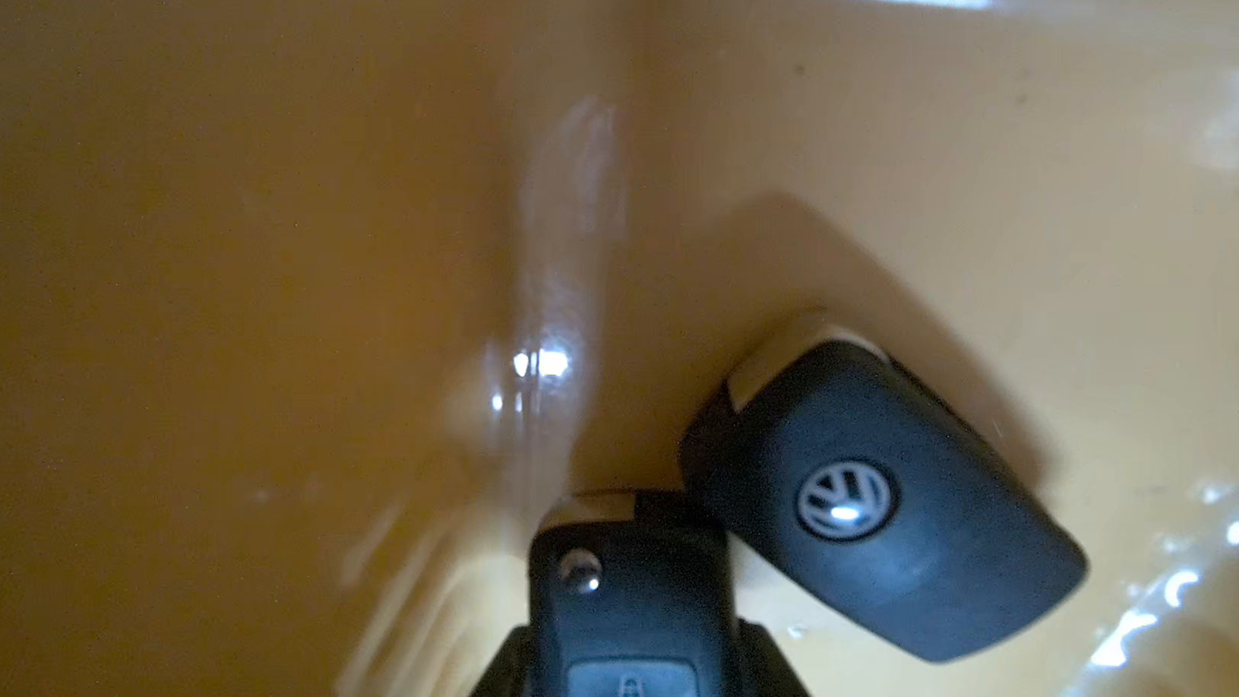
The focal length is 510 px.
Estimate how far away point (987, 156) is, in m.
0.07
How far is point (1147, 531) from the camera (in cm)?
9.6
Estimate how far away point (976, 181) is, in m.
0.07
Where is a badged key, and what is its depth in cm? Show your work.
Pixel: (883, 505)
Endpoints: (728, 376), (1027, 625)
Span in pixels = sqrt((1027 - 728)**2 + (625 - 376)**2) = 389 px
Physical span ~ 6.1 cm
Depth = focal length * physical span / span in pixels = 510 * 6.1 / 389 = 8.0 cm
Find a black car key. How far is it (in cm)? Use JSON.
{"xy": [630, 687], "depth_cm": 7.8}
